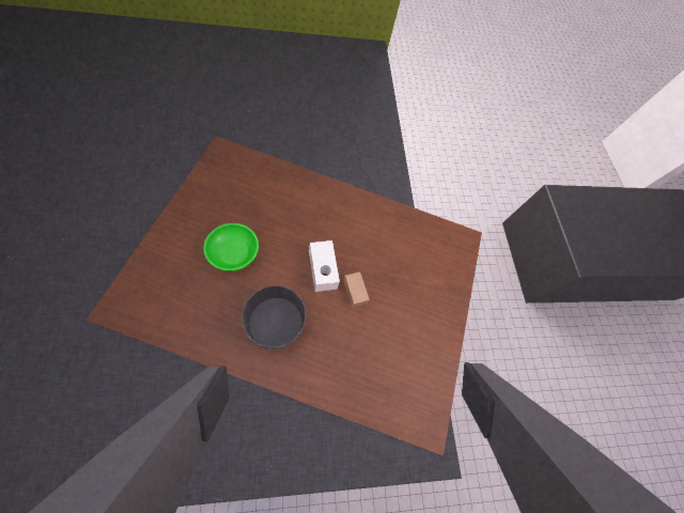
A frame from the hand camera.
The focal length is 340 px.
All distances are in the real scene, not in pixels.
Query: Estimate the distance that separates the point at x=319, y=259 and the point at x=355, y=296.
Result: 8.5 centimetres.
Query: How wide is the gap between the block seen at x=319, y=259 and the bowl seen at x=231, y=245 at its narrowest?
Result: 8.5 centimetres.
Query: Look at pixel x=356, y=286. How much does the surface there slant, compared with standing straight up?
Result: 89°.
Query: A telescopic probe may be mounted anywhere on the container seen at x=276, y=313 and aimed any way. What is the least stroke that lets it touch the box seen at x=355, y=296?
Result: 8.1 centimetres.
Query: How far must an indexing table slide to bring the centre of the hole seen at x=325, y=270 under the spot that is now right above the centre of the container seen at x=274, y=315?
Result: 10.9 centimetres.
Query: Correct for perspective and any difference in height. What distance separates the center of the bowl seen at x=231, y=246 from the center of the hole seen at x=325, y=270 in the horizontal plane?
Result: 16.0 centimetres.
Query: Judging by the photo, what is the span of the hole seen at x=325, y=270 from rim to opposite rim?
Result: 1.9 centimetres.
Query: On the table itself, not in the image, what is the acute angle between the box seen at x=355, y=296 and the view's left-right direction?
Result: 73°.
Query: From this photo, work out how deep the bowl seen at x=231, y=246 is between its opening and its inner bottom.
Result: 2.0 centimetres.
